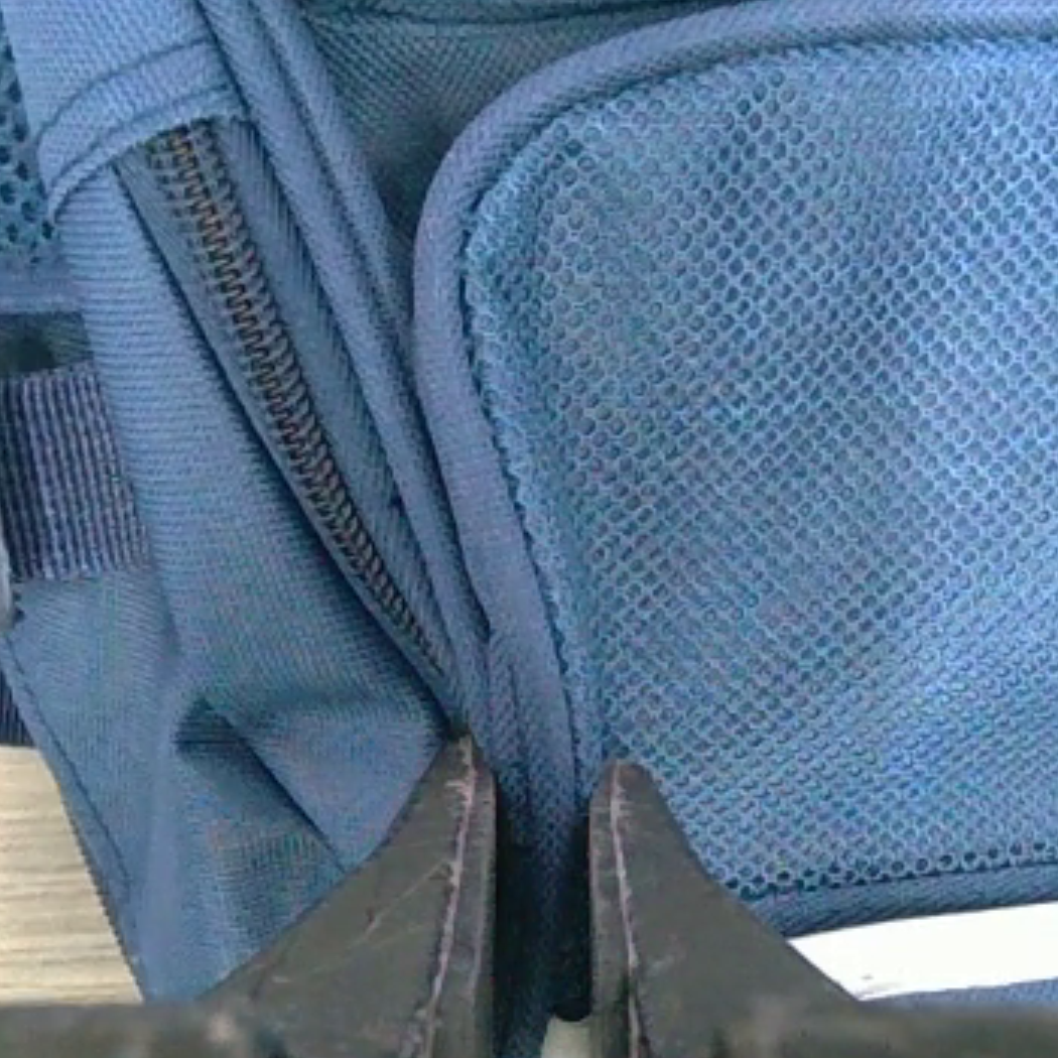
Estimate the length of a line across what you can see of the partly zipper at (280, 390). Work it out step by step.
Real span ≈ 5.6 cm
Endpoints: (168, 131), (378, 616)
Apparent span = √((378 − 168)² + (616 − 131)²) = 529 px
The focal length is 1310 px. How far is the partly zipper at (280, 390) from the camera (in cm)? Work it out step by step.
Depth = focal length × real span ÷ apparent span = 1310 × 5.6 ÷ 529 = 13.9 cm
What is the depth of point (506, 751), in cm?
14.3
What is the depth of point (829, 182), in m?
0.142
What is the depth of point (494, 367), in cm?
13.5
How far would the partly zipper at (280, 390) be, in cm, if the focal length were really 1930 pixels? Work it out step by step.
Depth = focal length × real span ÷ apparent span = 1930 × 5.6 ÷ 529 = 20.4 cm
